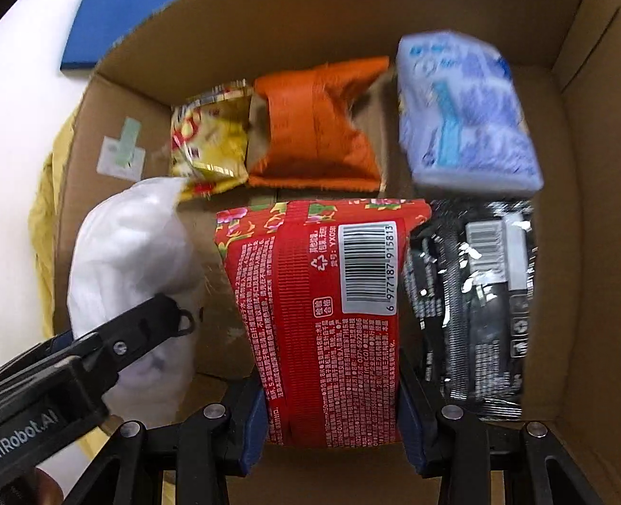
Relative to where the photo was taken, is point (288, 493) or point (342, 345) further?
point (288, 493)

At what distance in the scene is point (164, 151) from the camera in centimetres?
22.3

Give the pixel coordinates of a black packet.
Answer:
[477, 299]

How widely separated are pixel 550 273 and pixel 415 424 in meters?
0.118

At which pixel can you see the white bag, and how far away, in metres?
(129, 270), 0.103 metres

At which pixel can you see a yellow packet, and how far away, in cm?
[210, 142], 16.6 cm

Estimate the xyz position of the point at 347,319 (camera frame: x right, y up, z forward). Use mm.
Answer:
(11, -19, 81)

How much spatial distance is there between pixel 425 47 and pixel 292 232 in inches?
4.49

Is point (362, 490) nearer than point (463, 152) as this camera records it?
No

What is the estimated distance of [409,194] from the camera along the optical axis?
144 mm

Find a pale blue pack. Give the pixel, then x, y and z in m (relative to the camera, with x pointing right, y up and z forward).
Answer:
(463, 113), at (0.064, 0.062, 0.101)

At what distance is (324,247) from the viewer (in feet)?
0.276

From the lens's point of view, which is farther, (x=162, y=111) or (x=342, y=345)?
(x=162, y=111)

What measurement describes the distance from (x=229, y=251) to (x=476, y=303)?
10.9 cm

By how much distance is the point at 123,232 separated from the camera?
0.330 ft

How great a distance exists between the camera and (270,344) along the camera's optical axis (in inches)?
3.33

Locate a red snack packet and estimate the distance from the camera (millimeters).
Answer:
(329, 309), 81 millimeters

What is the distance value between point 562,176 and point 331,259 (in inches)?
5.67

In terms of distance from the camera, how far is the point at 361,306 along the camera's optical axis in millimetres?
80

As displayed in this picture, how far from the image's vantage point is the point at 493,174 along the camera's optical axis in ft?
0.321

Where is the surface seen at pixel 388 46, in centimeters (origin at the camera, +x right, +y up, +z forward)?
(4.2, 12.4, 13.4)

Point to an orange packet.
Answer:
(315, 128)

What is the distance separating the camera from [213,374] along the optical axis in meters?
0.200
